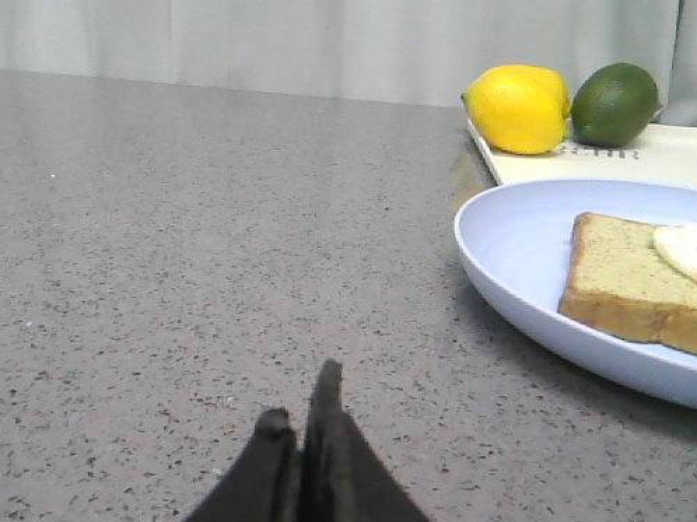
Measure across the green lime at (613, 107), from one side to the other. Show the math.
True span ≈ 6.3 cm
Opposite edges: (586, 80), (639, 133)
Span in pixels = √((639 - 586)² + (133 - 80)²) = 75 px
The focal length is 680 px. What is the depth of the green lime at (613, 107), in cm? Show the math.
Depth = focal length · true span / span in pixels = 680 · 6.3 / 75 = 57.1 cm
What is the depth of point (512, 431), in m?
0.240
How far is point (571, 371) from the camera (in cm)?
27.8
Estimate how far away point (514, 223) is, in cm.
38.4
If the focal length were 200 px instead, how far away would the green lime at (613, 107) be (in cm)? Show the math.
Depth = focal length · true span / span in pixels = 200 · 6.3 / 75 = 16.8 cm
